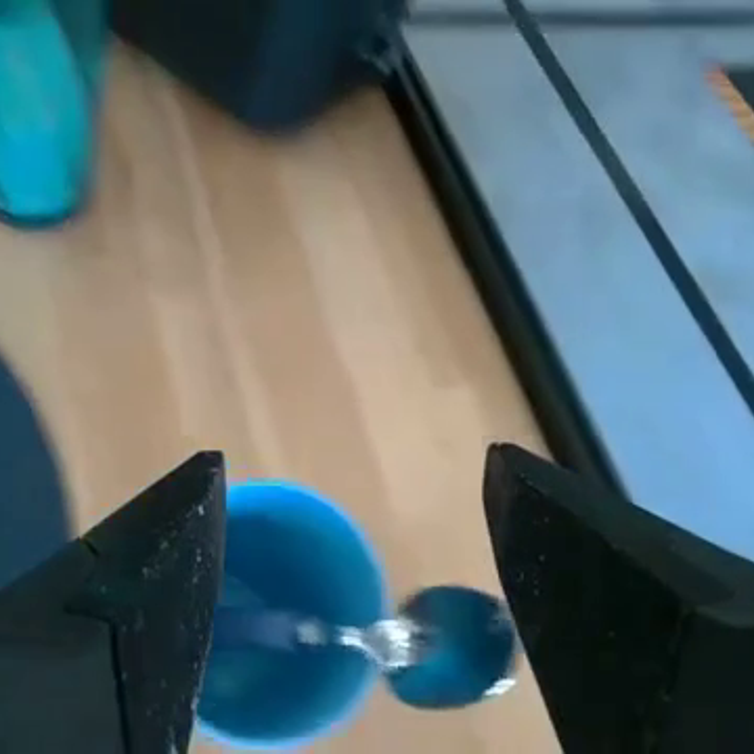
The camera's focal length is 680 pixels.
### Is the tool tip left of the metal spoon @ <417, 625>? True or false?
True.

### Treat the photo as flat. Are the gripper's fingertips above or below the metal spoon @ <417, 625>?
Above.

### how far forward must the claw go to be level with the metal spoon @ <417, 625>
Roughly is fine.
2 inches.

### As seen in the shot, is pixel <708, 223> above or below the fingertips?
Above.

